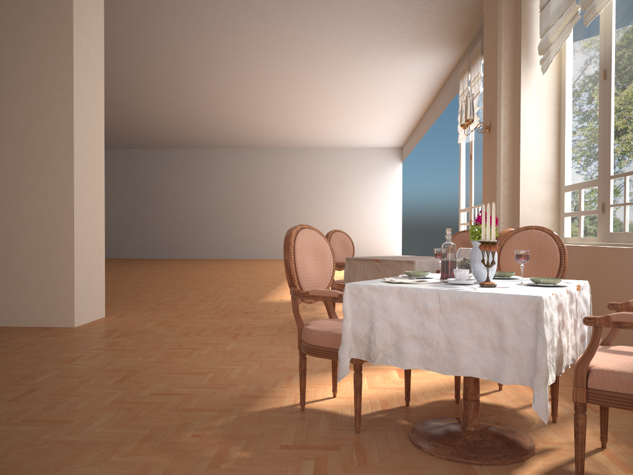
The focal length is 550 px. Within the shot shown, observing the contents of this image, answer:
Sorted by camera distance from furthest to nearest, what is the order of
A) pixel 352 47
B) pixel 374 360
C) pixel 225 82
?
1. pixel 225 82
2. pixel 352 47
3. pixel 374 360

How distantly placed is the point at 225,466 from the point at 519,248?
77.1 inches

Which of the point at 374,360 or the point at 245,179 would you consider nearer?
the point at 374,360

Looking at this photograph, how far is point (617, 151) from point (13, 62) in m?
5.25

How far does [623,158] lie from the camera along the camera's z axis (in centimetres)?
384

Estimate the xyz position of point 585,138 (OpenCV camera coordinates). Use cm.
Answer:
(218, -86, 445)

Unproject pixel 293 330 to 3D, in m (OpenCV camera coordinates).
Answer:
(-0.21, 0.79, 5.02)

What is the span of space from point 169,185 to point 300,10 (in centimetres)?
1336

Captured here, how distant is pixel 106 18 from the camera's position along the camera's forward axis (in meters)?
7.93

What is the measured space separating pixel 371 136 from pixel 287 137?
2.69m

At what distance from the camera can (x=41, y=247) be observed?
517cm

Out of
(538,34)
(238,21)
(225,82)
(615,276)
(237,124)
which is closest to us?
(615,276)

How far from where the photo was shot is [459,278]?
2192mm

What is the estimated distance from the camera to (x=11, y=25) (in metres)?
5.15

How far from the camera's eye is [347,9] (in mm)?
7596

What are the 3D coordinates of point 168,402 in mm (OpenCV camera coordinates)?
(-769, 825, 2849)

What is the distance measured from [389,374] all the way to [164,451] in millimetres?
1634

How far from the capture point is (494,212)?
2.01 m

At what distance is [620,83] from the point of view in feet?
12.8

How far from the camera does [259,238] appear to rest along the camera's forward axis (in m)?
19.8

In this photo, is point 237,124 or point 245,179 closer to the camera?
point 237,124

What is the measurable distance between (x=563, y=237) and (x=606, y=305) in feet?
4.03

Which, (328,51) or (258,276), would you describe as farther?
(258,276)
